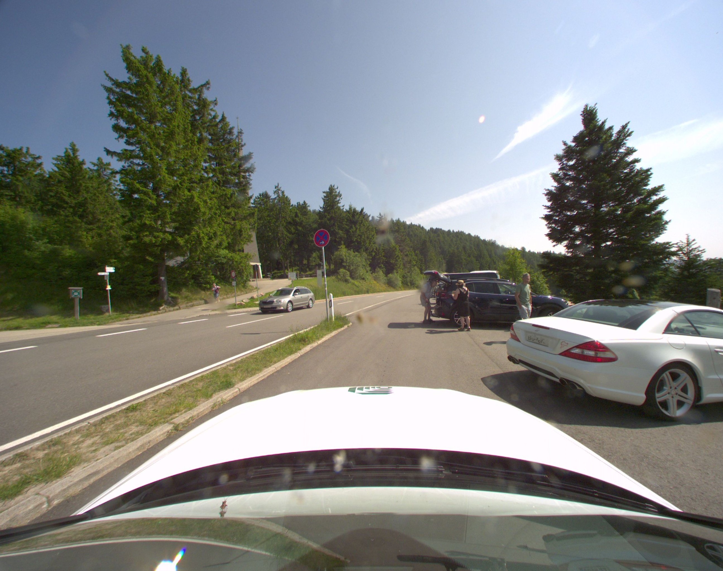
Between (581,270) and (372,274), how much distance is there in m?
54.6

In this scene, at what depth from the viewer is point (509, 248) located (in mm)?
23003

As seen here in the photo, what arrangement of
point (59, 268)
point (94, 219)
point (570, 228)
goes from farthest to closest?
point (94, 219) → point (59, 268) → point (570, 228)

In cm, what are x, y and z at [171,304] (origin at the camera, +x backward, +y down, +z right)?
(-2078, 159, -1495)

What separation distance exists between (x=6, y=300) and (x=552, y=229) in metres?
33.6

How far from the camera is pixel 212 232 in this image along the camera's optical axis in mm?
23587

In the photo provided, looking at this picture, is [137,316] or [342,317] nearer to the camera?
[342,317]

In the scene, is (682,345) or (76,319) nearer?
(682,345)

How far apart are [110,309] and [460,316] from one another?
817 inches

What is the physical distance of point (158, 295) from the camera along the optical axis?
20555 mm

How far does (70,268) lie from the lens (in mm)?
20116

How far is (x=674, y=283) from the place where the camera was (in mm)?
20216

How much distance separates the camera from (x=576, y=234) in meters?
15.5

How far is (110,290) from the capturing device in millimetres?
20241

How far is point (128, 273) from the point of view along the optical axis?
68.7ft

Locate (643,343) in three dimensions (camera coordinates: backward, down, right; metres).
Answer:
(-3.13, 0.69, 3.21)

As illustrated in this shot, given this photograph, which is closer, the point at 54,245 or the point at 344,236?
the point at 54,245

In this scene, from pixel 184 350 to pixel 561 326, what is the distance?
7698 millimetres

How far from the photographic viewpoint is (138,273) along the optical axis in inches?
743

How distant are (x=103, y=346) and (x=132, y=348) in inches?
53.4

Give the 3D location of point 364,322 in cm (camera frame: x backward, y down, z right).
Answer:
(-1044, 147, -9)

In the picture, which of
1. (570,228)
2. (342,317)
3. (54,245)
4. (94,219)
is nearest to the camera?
(342,317)

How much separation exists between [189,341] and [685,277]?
3174 cm
